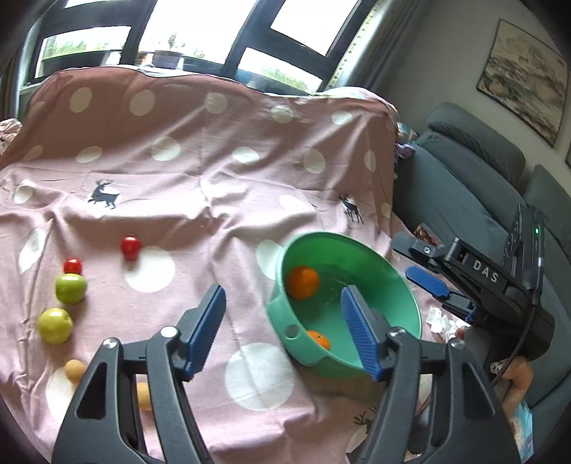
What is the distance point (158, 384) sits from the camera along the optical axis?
0.151 ft

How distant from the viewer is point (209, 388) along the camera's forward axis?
15.7cm

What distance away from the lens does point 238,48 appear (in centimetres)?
81.5

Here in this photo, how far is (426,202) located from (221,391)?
31.04 inches

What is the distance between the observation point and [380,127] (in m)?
0.609

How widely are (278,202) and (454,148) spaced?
87.8 cm

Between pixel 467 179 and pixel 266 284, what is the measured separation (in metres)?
0.898

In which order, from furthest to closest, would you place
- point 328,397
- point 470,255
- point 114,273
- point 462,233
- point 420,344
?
point 462,233
point 114,273
point 328,397
point 470,255
point 420,344

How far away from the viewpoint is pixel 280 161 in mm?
558

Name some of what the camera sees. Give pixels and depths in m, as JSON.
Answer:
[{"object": "bowl", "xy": [357, 246], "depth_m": 0.317}]

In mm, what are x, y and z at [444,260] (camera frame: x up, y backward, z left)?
(-17, -115, -104)

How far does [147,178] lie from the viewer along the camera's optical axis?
1.123 ft

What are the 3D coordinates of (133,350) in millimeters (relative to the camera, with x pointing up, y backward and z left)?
(-45, -60, 59)

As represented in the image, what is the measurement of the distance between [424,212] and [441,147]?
1.339 ft

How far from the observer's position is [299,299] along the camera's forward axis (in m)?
0.285

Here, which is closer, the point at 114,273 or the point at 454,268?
the point at 454,268

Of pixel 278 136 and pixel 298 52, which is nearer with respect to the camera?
pixel 278 136

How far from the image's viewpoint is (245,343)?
19.6 cm
